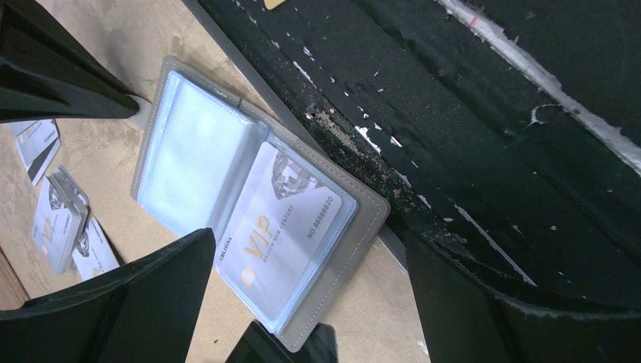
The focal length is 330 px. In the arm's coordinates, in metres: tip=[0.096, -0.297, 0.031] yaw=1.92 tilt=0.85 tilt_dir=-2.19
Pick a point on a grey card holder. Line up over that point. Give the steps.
Grey card holder: pixel (368, 212)
Going straight down, the gripper lands at: (320, 231)
Error right in the picture ≈ 0.023 m
Error up in the picture ≈ 0.013 m
Picture right, in the arm's axes = (cos(yaw), sin(yaw)) = (cos(1.92), sin(1.92)) = (-0.342, 0.940)
Picture up, in the arm's axes = (-sin(yaw), cos(yaw)) = (-0.940, -0.342)
Move = error right · picture right + error up · picture up = 0.023 · (-0.342, 0.940) + 0.013 · (-0.940, -0.342) = (-0.020, 0.017) m
Goal = tip + move = (0.096, -0.297) + (-0.020, 0.017) = (0.076, -0.280) m
Distance to move = √((-0.020)² + 0.017²) = 0.026 m
Lined up to begin with (within 0.02 m)? 0.026 ≥ 0.02, so no
